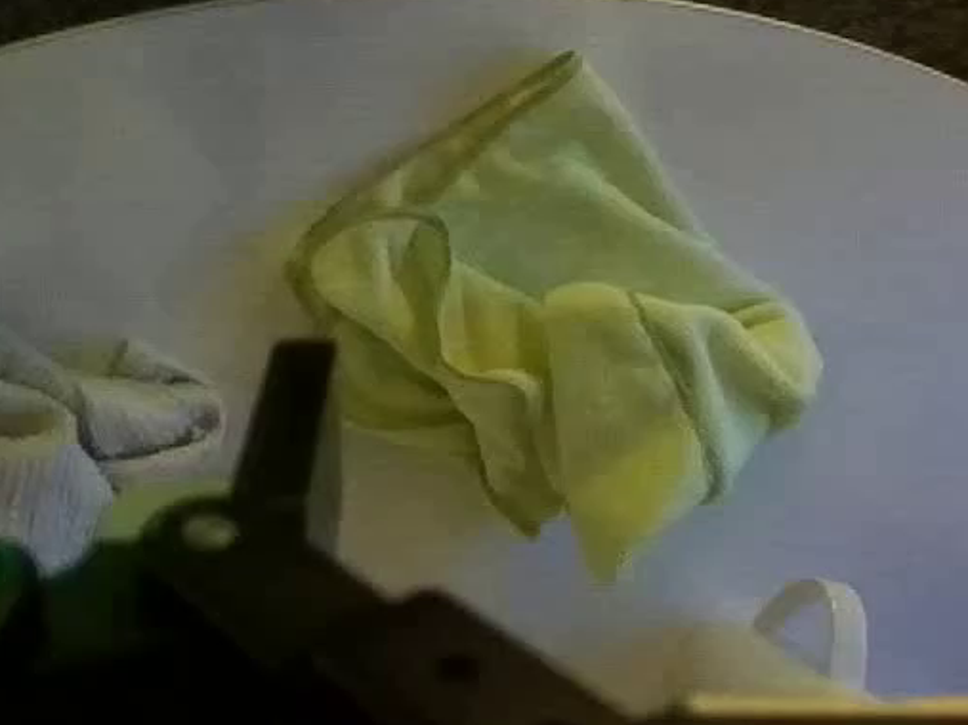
> For a two-finger grasp, how wide is the green cloth in centimeters? Tell me briefly.
Probably around 19.3 cm.
> Along the viewing direction, how far away is the green cloth in centimeters? Answer in a sentence.
The depth is 57.8 cm.
